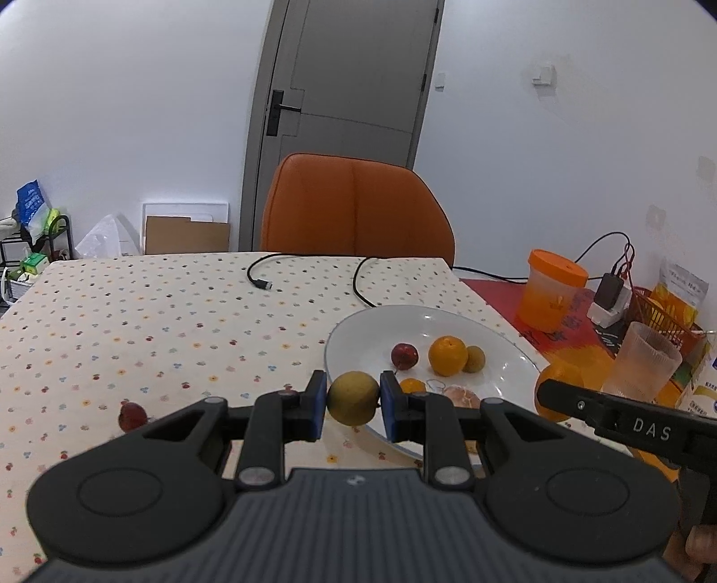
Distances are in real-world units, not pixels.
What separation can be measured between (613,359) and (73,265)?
0.881 metres

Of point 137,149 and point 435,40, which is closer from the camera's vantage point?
point 137,149

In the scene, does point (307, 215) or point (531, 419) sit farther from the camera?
point (307, 215)

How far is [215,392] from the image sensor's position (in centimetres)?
25.3

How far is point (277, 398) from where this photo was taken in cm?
9.8

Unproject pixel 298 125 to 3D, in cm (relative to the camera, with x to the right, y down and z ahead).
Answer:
(-28.0, -85.7, 146.6)

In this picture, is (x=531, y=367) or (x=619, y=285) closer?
(x=531, y=367)

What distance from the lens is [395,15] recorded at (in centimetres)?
127.6

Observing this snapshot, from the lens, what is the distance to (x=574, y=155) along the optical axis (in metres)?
0.790

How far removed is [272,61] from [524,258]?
4.644 feet

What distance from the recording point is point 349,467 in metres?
0.214

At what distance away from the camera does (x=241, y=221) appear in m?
1.610

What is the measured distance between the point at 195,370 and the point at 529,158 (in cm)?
117.1

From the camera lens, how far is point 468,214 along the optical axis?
4.373ft

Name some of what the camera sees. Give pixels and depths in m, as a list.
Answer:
- tabletop (147, 322): 0.310 m

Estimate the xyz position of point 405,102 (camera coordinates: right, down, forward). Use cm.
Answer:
(26.9, -105.4, 155.2)

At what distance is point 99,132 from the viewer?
1134mm

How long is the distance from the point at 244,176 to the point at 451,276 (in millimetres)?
1306
